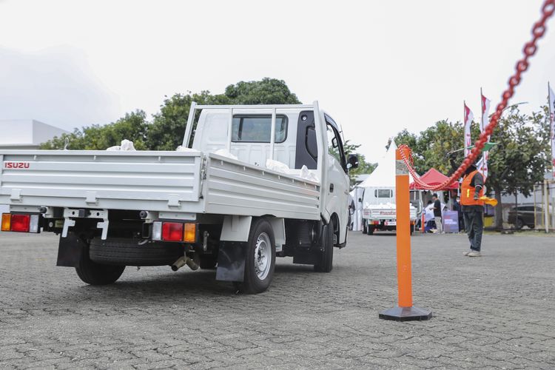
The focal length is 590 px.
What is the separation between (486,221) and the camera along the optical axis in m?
32.2

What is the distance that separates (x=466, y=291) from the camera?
6.99 m

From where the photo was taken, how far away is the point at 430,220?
28.5 m

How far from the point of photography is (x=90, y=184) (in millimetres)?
5637

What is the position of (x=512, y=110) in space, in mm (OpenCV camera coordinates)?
(11870, -3757, 29953)

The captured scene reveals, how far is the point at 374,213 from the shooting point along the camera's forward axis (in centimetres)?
2472

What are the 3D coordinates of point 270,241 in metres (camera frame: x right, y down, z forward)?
(-0.08, 0.65, 6.79)

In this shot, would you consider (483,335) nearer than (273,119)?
Yes

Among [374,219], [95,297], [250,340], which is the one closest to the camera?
[250,340]

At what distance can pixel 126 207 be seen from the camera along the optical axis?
549 centimetres

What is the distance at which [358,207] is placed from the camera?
102 ft

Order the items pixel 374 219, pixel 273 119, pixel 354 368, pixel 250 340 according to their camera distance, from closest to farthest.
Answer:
pixel 354 368, pixel 250 340, pixel 273 119, pixel 374 219

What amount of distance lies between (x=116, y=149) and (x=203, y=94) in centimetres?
2674

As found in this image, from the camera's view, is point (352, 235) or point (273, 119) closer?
point (273, 119)

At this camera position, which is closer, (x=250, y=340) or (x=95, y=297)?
(x=250, y=340)

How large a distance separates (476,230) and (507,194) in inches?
754

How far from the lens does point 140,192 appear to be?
5.44 m

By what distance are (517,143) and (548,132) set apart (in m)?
1.92

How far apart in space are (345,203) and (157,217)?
5.26 meters

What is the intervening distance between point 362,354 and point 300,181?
392cm

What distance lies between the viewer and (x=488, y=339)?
4340 mm

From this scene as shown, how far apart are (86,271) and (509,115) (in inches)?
1075

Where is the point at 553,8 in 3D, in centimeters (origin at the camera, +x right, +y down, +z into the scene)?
(107, -68, 229)
